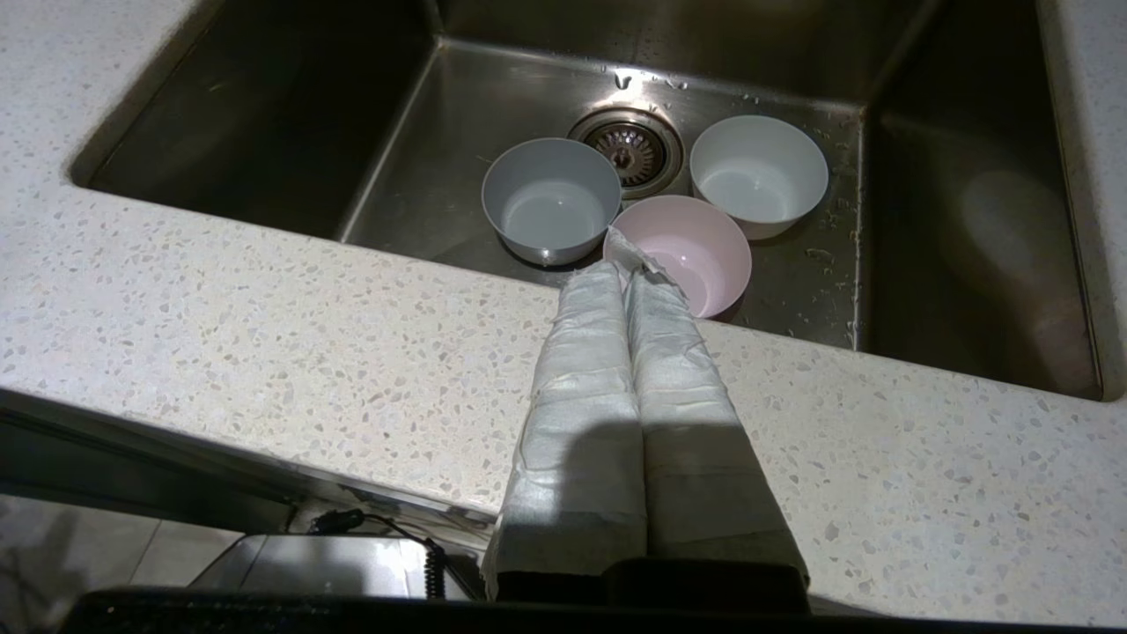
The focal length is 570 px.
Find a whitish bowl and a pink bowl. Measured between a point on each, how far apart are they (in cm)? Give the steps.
Whitish bowl: at (760, 172), depth ≈ 53.5 cm
Pink bowl: at (682, 249), depth ≈ 49.0 cm
Offset in the image plane ≈ 11.4 cm
Depth offset = 53.5 - 49.0 = 4.5 cm
Straight-line distance = √(offset in the image plane² + depth offset²) = √(11.4² + 4.5²) = 12.3 cm
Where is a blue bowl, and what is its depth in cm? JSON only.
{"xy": [550, 198], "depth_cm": 53.0}
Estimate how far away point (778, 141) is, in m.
0.53
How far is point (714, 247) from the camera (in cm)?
48.5
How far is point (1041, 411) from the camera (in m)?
0.22
